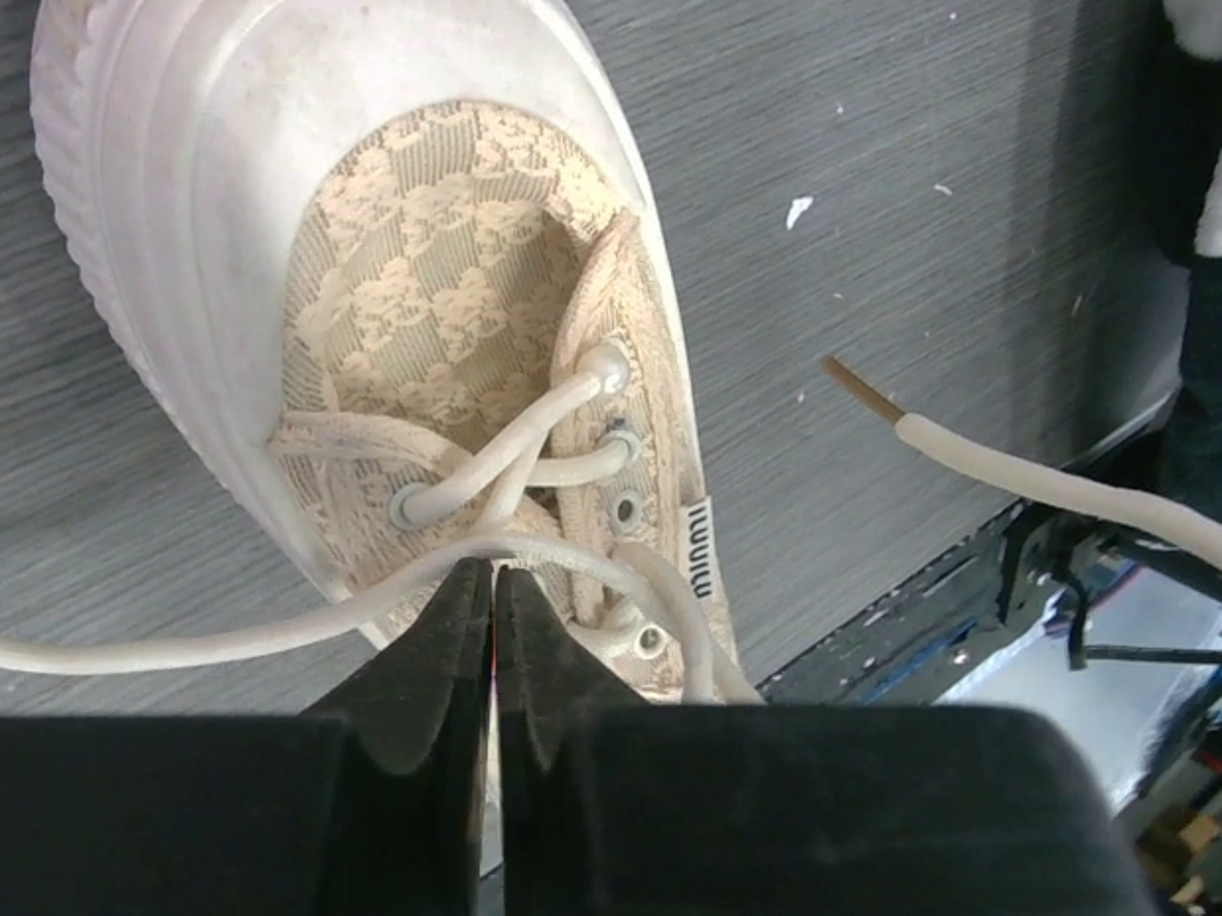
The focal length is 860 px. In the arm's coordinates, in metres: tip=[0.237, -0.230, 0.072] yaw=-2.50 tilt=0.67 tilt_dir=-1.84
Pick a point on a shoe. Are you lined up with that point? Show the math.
Shoe: pixel (348, 182)
Going straight down, the gripper lands at: (356, 448)
Offset right in the image ≈ -0.018 m
Offset up in the image ≈ 0.066 m
Image right, in the arm's axes = (cos(yaw), sin(yaw)) = (cos(-2.50), sin(-2.50)) = (-0.801, -0.598)
Image up, in the arm's axes = (-sin(yaw), cos(yaw)) = (0.598, -0.801)
Move = offset right × image right + offset up × image up = -0.018 × (-0.801, -0.598) + 0.066 × (0.598, -0.801) = (0.054, -0.042) m
New position = tip + move = (0.237, -0.230) + (0.054, -0.042) = (0.291, -0.272) m
Length of the move = √(0.054² + (-0.042)²) = 0.068 m
Lined up (within 0.02 m)? 0.068 ≥ 0.02, so no
